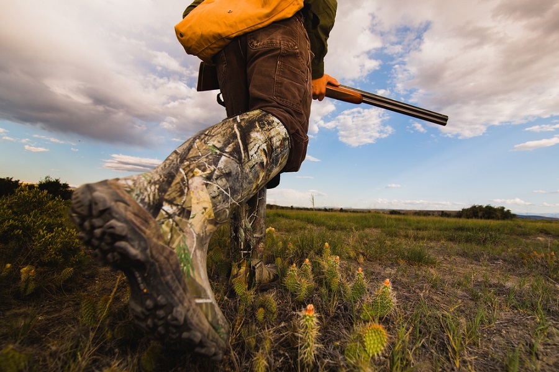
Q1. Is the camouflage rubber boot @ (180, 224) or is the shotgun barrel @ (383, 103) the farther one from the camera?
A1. the shotgun barrel

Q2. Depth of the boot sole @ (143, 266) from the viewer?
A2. approximately 375 millimeters

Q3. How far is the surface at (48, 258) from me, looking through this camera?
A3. approximately 736 millimeters

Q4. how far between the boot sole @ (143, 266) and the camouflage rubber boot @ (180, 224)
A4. approximately 75 millimeters

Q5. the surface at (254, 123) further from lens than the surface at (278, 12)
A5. no

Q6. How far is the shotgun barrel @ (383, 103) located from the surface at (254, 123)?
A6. approximately 1140 millimeters

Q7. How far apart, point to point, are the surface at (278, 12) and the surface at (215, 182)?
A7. approximately 401 millimeters

